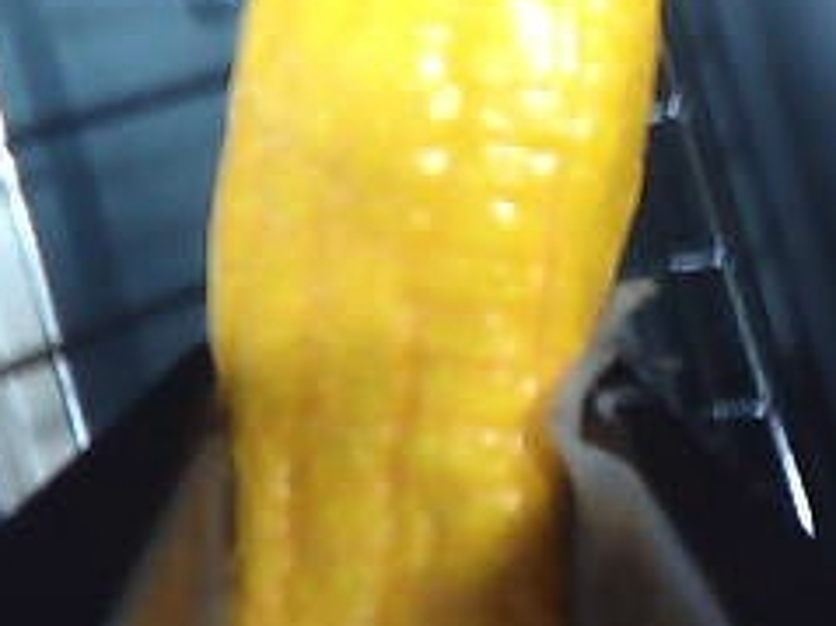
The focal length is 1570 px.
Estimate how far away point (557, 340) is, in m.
0.119
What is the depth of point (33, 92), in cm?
25.1
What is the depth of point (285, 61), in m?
0.122
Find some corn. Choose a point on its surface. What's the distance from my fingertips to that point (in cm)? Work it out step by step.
Where the fingertips would meet: pixel (400, 390), depth ≈ 13.4 cm
Corn: pixel (456, 5), depth ≈ 11.7 cm
Ahead = object depth − fingertip depth = 11.7 − 13.4 = -1.7 cm
Right of the fingertips ≈ 0.4 cm
Down from the fingertips ≈ -3.2 cm
Distance = √(ahead² + right² + down²) = √((-1.7)² + 0.4² + (-3.2)²) = 3.6 cm
